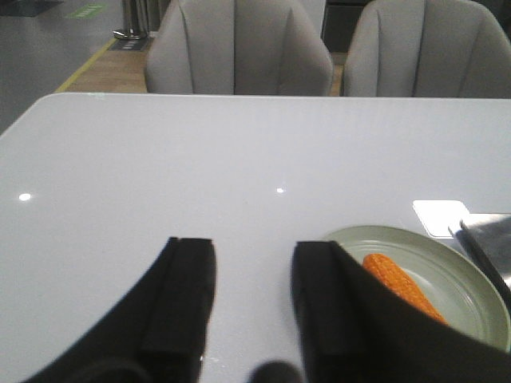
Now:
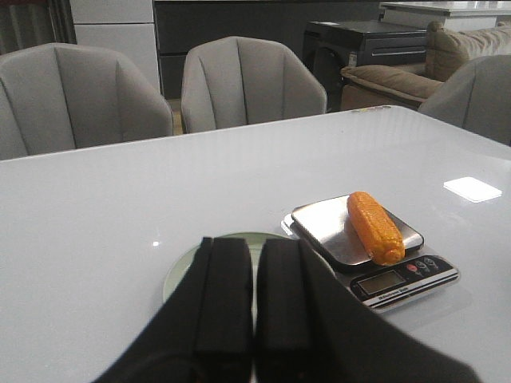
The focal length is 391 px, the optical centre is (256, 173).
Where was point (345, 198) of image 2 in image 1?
out of view
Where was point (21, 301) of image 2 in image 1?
[167, 234]
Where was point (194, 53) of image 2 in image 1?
[373, 7]
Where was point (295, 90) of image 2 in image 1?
[484, 63]
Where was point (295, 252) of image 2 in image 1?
on the gripper
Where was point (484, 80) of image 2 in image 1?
out of view
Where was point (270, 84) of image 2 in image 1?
[454, 51]
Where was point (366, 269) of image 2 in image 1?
out of view
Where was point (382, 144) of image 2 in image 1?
out of view
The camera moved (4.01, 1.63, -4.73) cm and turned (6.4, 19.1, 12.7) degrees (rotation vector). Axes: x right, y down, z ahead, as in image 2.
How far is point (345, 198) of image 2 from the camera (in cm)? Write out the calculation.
Same point in image 1: out of view, so can't triangulate
Depth by eye ≈ 60.5 cm
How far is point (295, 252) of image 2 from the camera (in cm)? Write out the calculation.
Same point in image 1: it moves with the camera, so can't triangulate
Depth by eye ≈ 10.9 cm
